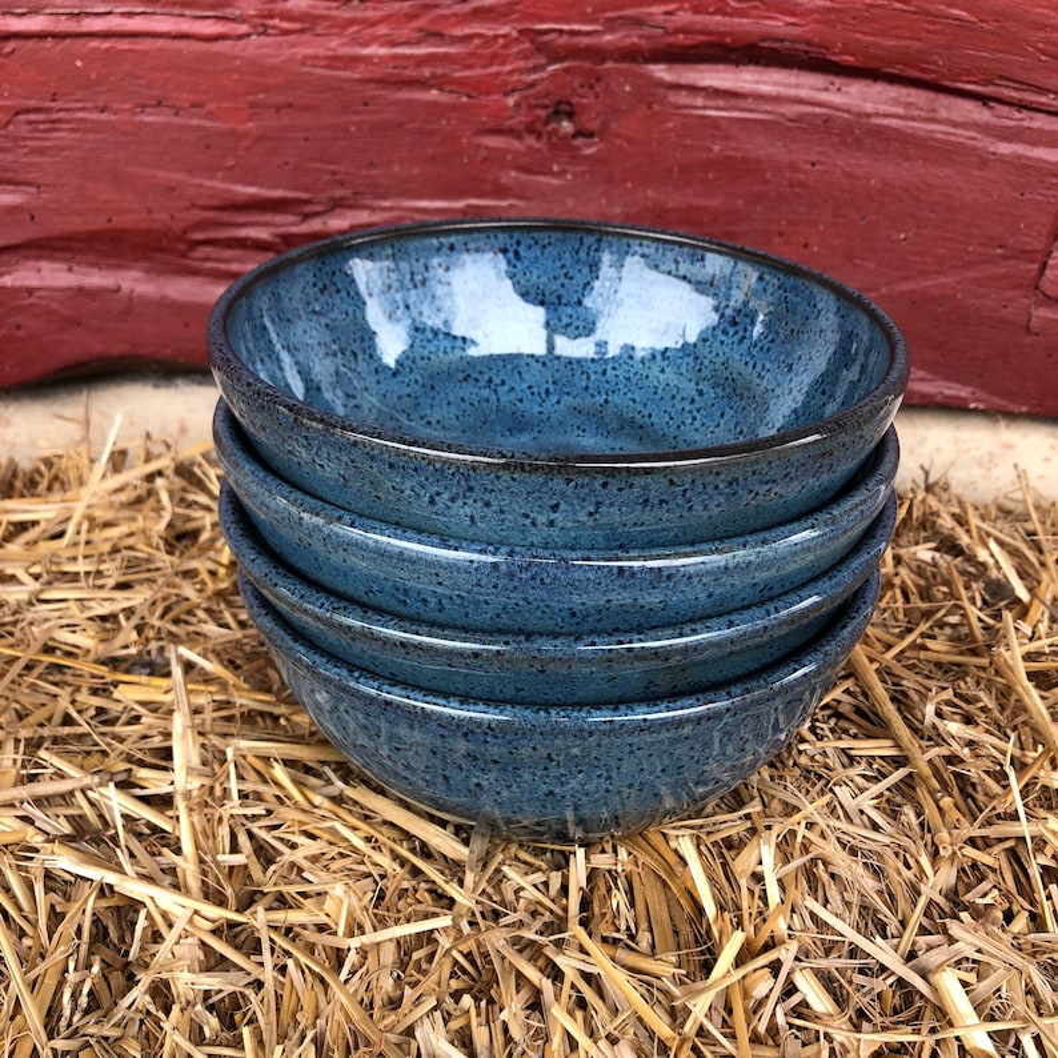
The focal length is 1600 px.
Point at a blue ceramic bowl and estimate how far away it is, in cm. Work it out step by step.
Position in the image: (554, 380)
Endpoints: (213, 364), (901, 396)
Apparent span = sqrt((901 - 213)^2 + (396 - 364)^2) = 689 px
True span ≈ 19.4 cm
Depth = focal length * true span / apparent span = 1600 * 19.4 / 689 = 45.1 cm
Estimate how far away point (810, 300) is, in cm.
43.2
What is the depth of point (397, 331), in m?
0.47
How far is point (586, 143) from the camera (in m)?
0.54
